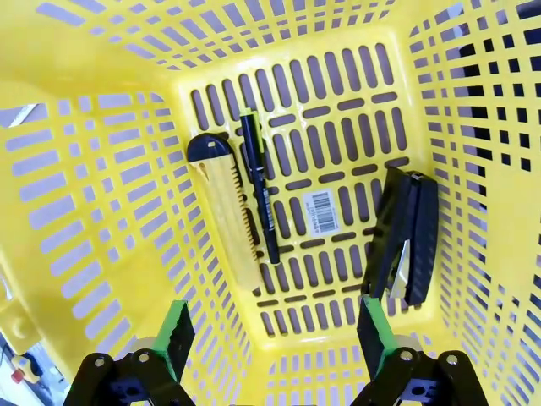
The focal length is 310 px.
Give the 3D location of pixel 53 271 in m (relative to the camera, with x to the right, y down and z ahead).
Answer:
(-0.096, 0.027, 0.109)

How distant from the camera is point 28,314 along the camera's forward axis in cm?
9.2

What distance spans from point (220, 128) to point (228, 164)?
0.108 feet

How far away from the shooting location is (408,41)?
0.187 meters

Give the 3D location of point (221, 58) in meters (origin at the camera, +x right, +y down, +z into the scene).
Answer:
(-0.038, -0.114, 0.209)

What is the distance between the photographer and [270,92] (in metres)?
0.227

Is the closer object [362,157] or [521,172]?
[521,172]

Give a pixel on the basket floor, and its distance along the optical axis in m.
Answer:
(339, 151), 0.236 m

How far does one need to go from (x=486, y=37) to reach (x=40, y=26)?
0.683ft

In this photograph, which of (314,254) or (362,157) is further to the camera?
(314,254)

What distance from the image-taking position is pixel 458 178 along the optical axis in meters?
0.184

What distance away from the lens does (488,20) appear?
0.102 meters

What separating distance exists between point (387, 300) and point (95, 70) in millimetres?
300

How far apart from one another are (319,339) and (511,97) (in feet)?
0.890

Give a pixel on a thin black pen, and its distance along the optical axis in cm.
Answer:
[260, 189], 24.3 cm

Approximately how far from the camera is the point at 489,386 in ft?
0.534

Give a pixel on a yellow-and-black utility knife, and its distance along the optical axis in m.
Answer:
[226,216], 0.245 m

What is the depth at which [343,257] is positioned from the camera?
0.867 feet

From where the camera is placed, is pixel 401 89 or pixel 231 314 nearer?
pixel 401 89

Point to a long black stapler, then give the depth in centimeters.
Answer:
[407,236], 22.0 centimeters

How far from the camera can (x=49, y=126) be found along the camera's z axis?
116 mm
